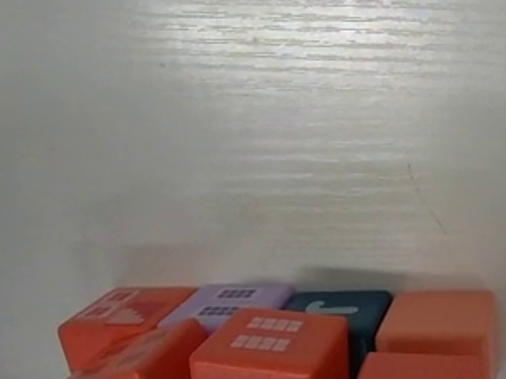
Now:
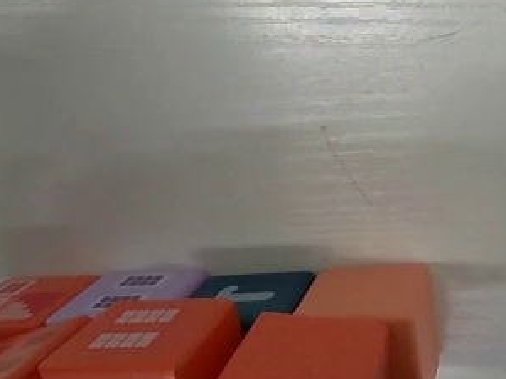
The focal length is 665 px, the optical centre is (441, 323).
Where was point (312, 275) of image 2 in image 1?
[390, 294]
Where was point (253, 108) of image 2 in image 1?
[349, 146]
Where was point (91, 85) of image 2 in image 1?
[209, 122]
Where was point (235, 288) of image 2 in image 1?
[322, 303]
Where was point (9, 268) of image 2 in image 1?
[115, 279]
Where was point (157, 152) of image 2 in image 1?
[260, 181]
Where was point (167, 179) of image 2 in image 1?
[266, 205]
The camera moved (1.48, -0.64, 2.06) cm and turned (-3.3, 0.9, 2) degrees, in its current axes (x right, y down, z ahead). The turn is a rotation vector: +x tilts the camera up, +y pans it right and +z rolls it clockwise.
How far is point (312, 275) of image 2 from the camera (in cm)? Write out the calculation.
In image 1: (390, 294)
Lens distortion: small
Without the rotation = (390, 294) rotated by (3.3, -0.9, -2) degrees = (378, 257)
Disparity in x = 378 - 312 = 66 px
Pixels from centre = 378 - 441 = -63 px
Depth = (focal length * move right - pixels from centre * move ahead) / disparity = (665 * 1.48 - (-63) * 2.06) / 66 = (984.2 - (-129.78)) / 66 = 1113.98 / 66 = 16.9 cm
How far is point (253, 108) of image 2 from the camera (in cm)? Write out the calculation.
In image 1: (349, 146)
Lens distortion: small
Without the rotation = (349, 146) rotated by (3.3, -0.9, -2) degrees = (330, 107)
Disparity in x = 330 - 253 = 77 px
Pixels from centre = 330 - 441 = -111 px
Depth = (focal length * move right - pixels from centre * move ahead) / disparity = (665 * 1.48 - (-111) * 2.06) / 77 = (984.2 - (-228.66)) / 77 = 1212.86 / 77 = 15.8 cm
